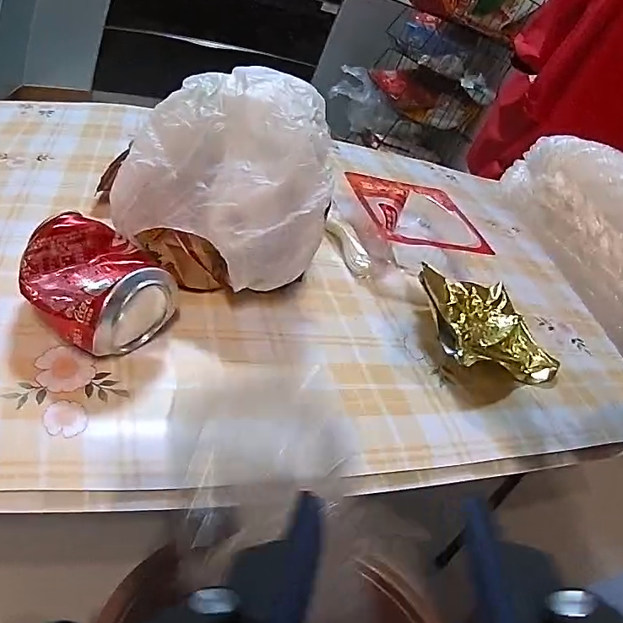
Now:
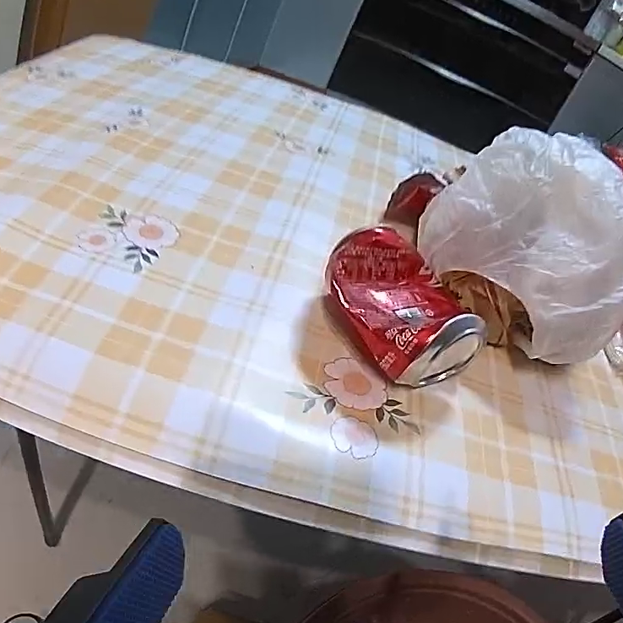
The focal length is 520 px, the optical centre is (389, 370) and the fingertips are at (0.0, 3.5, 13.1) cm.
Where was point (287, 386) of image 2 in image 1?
[2, 390]
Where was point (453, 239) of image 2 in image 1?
[137, 202]
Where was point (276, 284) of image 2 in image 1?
out of view
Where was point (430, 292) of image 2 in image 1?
[123, 260]
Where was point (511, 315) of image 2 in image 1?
[209, 256]
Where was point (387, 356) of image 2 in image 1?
[75, 333]
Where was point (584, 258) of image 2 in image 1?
[264, 179]
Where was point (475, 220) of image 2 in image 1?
[152, 177]
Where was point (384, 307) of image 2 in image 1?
[72, 288]
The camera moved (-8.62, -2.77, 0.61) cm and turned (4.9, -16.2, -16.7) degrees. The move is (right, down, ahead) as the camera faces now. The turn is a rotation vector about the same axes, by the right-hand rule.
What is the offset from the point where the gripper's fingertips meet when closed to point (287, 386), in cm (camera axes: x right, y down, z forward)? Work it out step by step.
Match in image 1: (2, 390)
Lens distortion: too large to triangulate
Estimated depth ≈ 27.4 cm
Right of the camera = (x − centre x) × depth / focal length = (287 − 389) × 27.4 / 520 = -5.4 cm
Down from the camera = (y − centre y) × depth / focal length = (386 − 370) × 27.4 / 520 = 0.8 cm
From the fingertips = (right, down, depth) − fingertips = (-5.4, 0.8, 27.4) − (0.0, 3.5, 13.1) = (-5.4, -2.7, 14.3) cm
Is that point where the fingertips would close? no
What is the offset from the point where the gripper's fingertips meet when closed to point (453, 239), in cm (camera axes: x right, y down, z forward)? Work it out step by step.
Match in image 1: (137, 202)
Lens distortion: too large to triangulate
Estimated depth ≈ 34.3 cm
Right of the camera ≈ 4.4 cm
Down from the camera ≈ -8.9 cm
From the fingertips = (right, down, depth) − fingertips = (4.4, -8.9, 34.3) − (0.0, 3.5, 13.1) = (4.4, -12.4, 21.2) cm
Is that point where the fingertips would close? no
